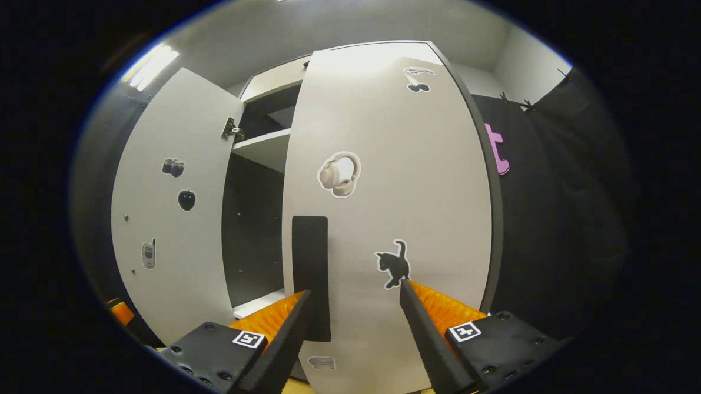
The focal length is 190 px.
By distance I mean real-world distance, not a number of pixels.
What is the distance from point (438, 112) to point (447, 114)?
1.3cm

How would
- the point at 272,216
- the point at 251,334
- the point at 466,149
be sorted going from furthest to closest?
the point at 272,216, the point at 466,149, the point at 251,334

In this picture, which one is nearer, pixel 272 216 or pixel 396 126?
pixel 396 126

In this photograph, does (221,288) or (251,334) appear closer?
(251,334)

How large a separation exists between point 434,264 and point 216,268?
1.347 feet

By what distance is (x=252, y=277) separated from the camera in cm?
41.7

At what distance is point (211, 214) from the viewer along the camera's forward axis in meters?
0.31

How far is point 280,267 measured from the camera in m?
0.55

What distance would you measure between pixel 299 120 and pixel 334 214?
0.16 m

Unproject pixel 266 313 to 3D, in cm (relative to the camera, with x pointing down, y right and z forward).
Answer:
(8.7, -5.6, 9.3)

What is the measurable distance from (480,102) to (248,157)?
108.3cm

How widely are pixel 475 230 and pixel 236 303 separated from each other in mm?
526

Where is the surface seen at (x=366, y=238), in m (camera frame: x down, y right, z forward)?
(0.050, 0.018, 0.196)

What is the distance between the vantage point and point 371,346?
0.16 m

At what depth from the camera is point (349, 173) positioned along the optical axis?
21.5 cm

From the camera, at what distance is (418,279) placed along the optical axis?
0.575ft

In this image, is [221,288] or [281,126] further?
[281,126]

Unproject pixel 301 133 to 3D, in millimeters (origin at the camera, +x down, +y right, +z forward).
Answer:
(-99, -67, 239)

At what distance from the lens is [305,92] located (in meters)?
0.26

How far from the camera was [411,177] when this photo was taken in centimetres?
20.1

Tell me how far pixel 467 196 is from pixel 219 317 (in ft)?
1.75

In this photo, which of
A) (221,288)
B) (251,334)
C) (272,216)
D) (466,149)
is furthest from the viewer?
(272,216)

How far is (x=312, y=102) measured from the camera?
0.25 metres
